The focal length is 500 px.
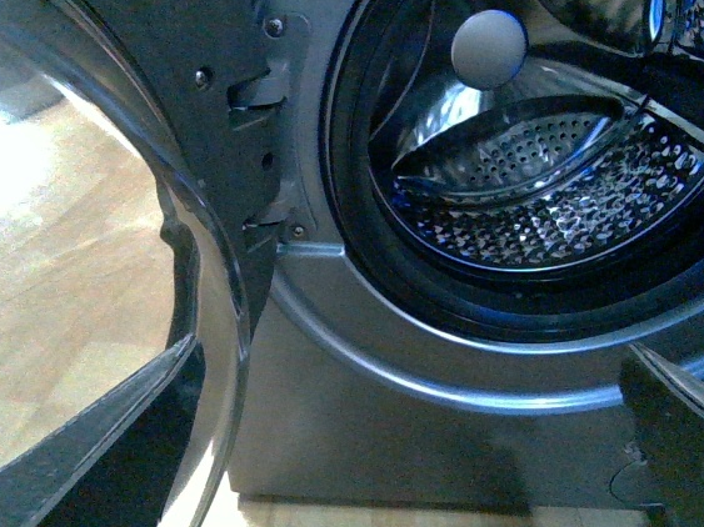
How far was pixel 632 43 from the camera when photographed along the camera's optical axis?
0.70 meters

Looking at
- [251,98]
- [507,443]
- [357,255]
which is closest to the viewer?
[251,98]

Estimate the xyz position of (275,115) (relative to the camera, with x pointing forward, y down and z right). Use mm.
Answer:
(307, -91, -47)

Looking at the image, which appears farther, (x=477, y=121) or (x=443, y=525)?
(x=477, y=121)

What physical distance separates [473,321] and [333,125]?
0.21 m

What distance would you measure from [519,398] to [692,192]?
242 mm

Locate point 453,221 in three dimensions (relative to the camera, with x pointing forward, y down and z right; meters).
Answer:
(0.817, -0.069, 0.166)

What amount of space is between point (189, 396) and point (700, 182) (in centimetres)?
48.3

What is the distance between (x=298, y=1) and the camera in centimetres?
29.0

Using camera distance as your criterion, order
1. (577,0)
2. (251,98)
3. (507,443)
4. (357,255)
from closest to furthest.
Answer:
(251,98), (357,255), (507,443), (577,0)

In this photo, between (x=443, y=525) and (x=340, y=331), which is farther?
(x=443, y=525)

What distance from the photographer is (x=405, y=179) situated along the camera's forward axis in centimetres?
82.7

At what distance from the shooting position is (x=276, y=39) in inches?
11.81

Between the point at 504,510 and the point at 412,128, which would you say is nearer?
the point at 504,510

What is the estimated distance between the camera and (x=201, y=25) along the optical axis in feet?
0.75

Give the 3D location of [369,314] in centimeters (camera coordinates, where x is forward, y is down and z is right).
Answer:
(42.2, 4.3, 1.5)

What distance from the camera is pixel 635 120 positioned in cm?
75.5

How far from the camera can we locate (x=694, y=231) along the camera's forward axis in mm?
417

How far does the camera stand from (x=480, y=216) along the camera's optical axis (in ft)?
2.70

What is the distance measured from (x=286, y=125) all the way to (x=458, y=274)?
0.23 m

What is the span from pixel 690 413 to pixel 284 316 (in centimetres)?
35.1

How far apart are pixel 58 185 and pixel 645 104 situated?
79.7cm

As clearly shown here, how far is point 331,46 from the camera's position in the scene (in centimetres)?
30.5
